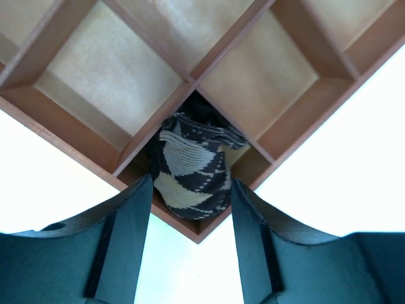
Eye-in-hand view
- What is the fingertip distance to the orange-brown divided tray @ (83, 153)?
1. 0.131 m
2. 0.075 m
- 2.
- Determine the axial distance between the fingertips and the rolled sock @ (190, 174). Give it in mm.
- 13 mm.
